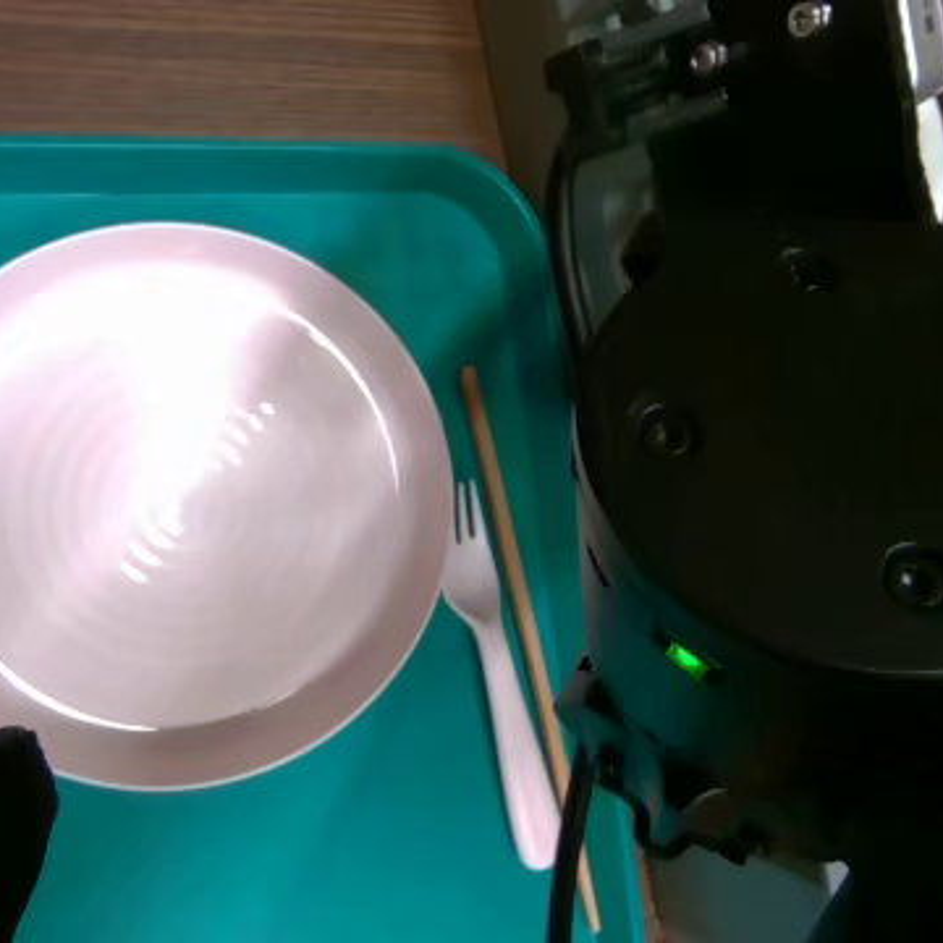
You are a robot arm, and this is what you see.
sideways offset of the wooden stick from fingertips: right 0.005 m
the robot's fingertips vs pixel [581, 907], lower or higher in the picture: higher
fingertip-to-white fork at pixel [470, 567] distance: 0.237 m
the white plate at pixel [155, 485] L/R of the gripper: left
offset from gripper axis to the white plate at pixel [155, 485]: left 0.103 m / down 0.060 m
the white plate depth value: 0.291 m
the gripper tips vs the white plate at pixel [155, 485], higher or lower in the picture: lower
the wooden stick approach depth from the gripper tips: 0.252 m
